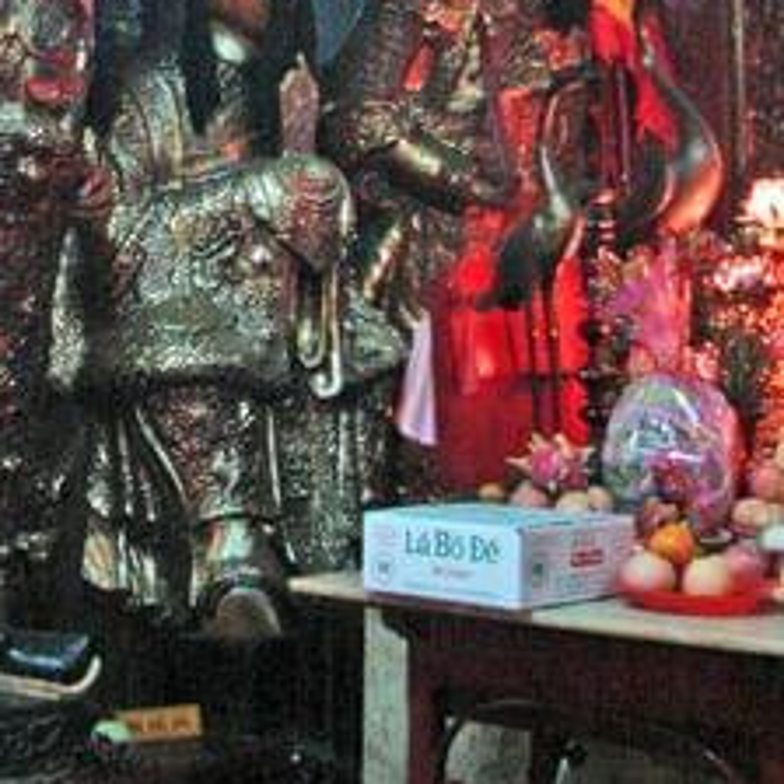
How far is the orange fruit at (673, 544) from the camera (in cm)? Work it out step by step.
Edge pixels: (650, 533), (691, 560)
Physical span ≈ 6.9 cm
Apparent span = √((691 - 650)² + (560 - 533)²) = 49 px
Focal length ≈ 1900 px
Depth = focal length · physical span / apparent span = 1900 · 6.9 / 49 = 267.6 cm
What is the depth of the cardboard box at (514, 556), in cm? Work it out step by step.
Edge pixels: (361, 533), (633, 553)
Physical span ≈ 37.7 cm
Apparent span = √((633 - 361)² + (553 - 533)²) = 273 px
Depth = focal length · physical span / apparent span = 1900 · 37.7 / 273 = 262.4 cm
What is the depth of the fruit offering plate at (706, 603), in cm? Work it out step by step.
Edge pixels: (630, 606), (773, 600)
Physical span ≈ 19.2 cm
Apparent span = √((773 - 630)² + (606 - 600)²) = 143 px
Depth = focal length · physical span / apparent span = 1900 · 19.2 / 143 = 255.1 cm
